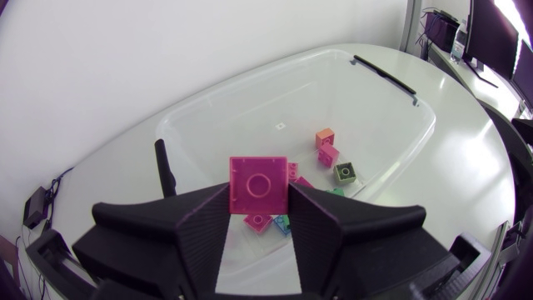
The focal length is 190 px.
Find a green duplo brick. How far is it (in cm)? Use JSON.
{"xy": [343, 170], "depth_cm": 29.0}
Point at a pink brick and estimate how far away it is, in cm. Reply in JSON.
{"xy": [258, 173], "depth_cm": 9.7}
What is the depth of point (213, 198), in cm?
7.1
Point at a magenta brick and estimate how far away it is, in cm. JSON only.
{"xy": [258, 221], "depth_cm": 26.3}
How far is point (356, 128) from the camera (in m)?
0.29
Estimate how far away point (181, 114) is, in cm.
20.3
